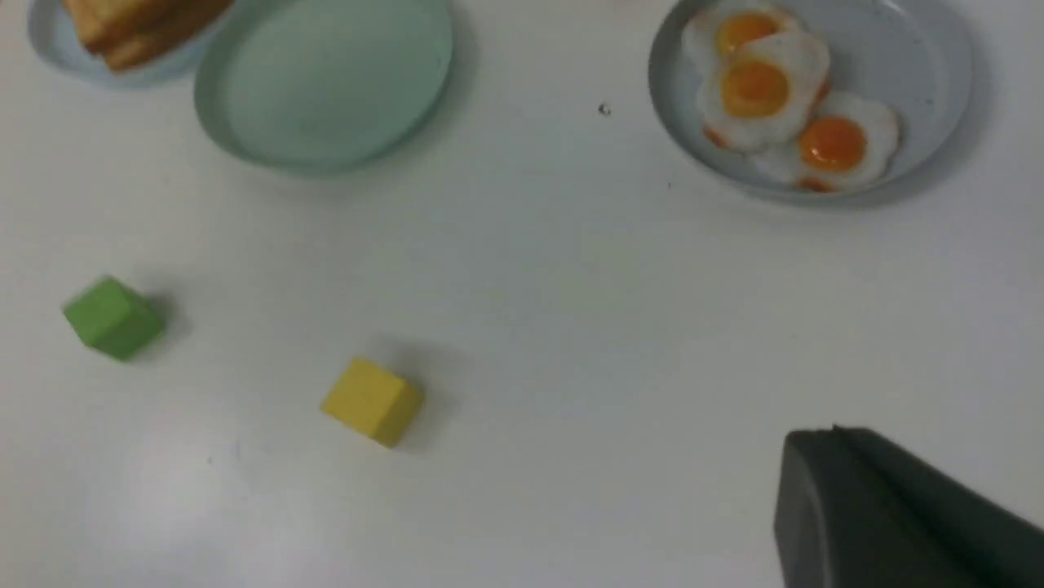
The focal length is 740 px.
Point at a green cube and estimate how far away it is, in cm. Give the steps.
Pixel: (114, 319)
Endpoints: (90, 287), (139, 350)
Size in pixels = sqrt((139 - 90)^2 + (350 - 287)^2) = 80 px
True size: about 4.6 cm
Depth = focal length * true size / size in pixels = 740 * 4.6 / 80 = 42.5 cm
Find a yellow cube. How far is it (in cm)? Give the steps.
Pixel: (375, 401)
Endpoints: (338, 381), (409, 422)
Size in pixels = sqrt((409 - 338)^2 + (422 - 381)^2) = 82 px
True size: about 4.5 cm
Depth = focal length * true size / size in pixels = 740 * 4.5 / 82 = 40.6 cm
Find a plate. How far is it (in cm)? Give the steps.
Pixel: (324, 70)
Endpoints: (196, 86), (443, 86)
Size in pixels = 443 - 196 = 247 px
True size: about 18.1 cm
Depth = focal length * true size / size in pixels = 740 * 18.1 / 247 = 54.2 cm
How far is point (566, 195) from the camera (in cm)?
46.3
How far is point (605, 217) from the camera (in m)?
0.45
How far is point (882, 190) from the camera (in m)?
0.43
